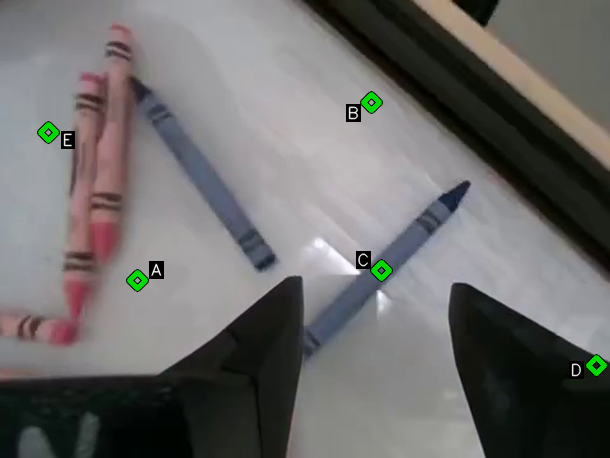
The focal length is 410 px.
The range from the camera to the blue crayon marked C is 16 cm.
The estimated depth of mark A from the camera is 17 cm.
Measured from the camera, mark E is 18 cm away.
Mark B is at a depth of 19 cm.
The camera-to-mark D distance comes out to 6 cm.
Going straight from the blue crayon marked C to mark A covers 10 cm.
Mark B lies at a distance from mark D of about 15 cm.
